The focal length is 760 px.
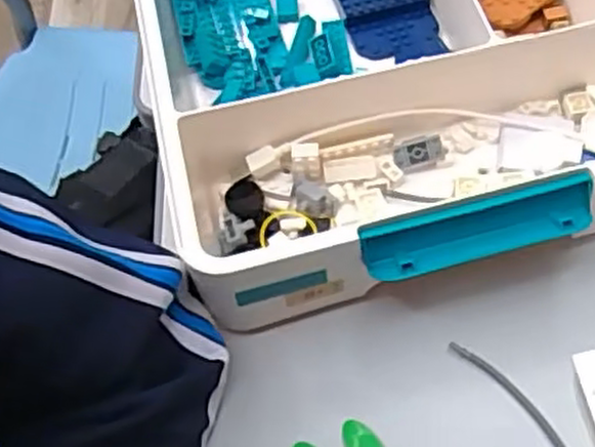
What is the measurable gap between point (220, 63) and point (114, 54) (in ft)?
1.475

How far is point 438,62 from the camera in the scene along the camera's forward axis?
1.443 feet

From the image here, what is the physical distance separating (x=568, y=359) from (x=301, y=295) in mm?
153

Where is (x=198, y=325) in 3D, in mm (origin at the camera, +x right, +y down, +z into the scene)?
(-49, 52, 402)

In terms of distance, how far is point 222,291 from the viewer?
0.388 m

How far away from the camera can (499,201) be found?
385mm

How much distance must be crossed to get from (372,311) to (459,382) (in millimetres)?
64

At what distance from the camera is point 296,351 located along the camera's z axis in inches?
17.03

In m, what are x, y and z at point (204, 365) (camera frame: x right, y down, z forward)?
(-0.044, 0.070, 0.389)

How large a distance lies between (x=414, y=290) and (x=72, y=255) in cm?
20.0

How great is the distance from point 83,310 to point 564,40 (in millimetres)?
313

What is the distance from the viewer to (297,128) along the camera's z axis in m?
0.460

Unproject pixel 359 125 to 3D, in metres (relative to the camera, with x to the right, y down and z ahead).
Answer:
(0.040, -0.061, 0.467)

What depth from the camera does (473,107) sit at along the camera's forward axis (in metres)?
0.479

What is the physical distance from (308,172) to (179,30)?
15.5 cm

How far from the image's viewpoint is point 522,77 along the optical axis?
46.6cm

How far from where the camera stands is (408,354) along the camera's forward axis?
0.419m

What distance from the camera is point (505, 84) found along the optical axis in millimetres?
469
